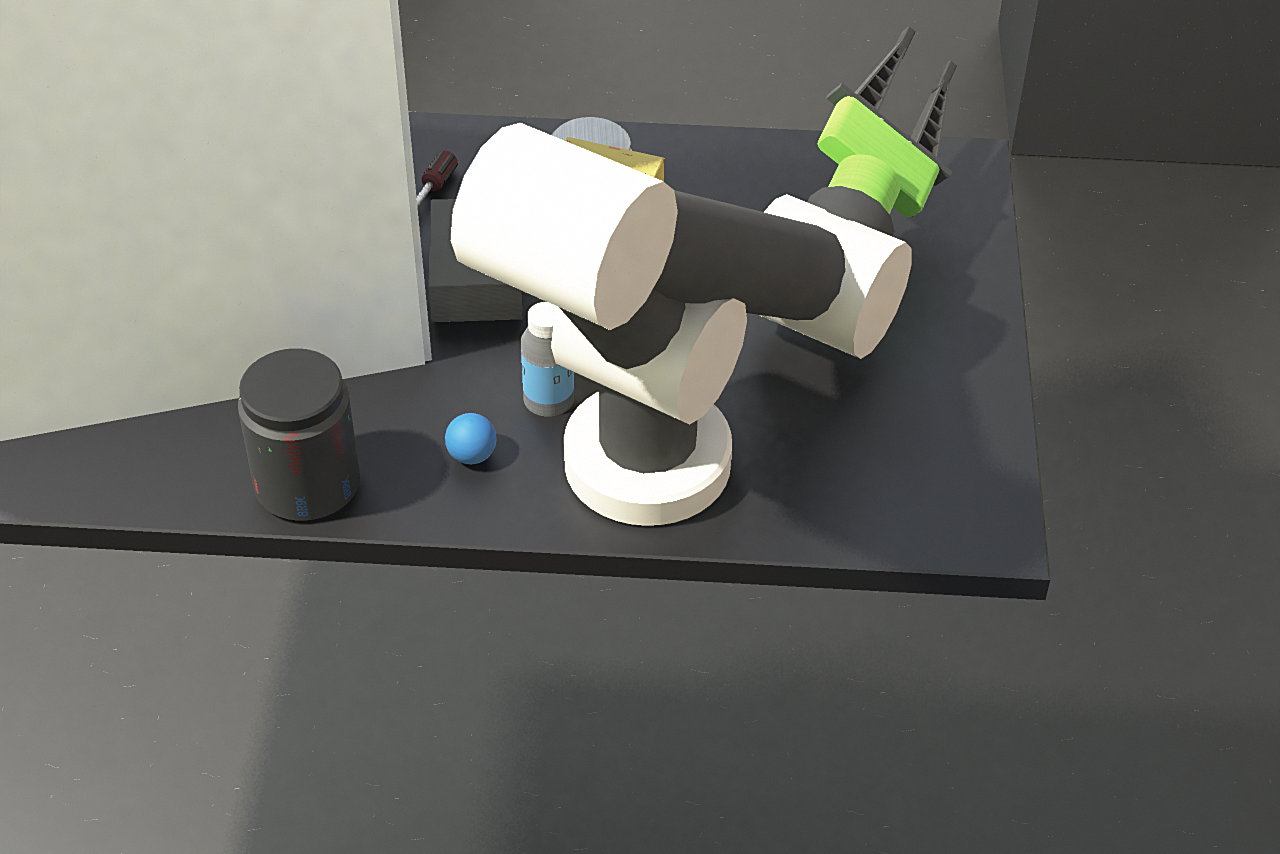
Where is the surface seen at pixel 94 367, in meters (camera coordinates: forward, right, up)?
(1.693, -0.453, 0.049)

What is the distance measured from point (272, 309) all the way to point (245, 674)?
3.372 ft

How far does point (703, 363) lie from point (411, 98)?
1.983 meters

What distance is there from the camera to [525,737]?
8.381ft

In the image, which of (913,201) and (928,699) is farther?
(928,699)

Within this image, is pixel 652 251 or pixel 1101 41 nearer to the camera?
pixel 652 251

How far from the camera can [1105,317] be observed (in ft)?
10.108

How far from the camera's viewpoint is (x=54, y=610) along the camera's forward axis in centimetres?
268.5

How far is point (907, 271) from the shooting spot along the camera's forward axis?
1.762 metres

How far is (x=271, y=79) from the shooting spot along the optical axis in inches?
60.40

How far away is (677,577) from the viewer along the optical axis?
166.1 cm

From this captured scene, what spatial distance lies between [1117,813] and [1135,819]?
0.073 ft

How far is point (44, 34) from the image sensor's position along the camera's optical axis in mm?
1456

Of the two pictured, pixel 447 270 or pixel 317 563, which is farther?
pixel 317 563

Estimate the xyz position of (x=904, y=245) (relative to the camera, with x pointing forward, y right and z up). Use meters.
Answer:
(1.723, 0.224, 0.153)

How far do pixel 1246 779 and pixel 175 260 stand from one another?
154.0cm

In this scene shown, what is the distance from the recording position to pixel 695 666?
263.1 centimetres
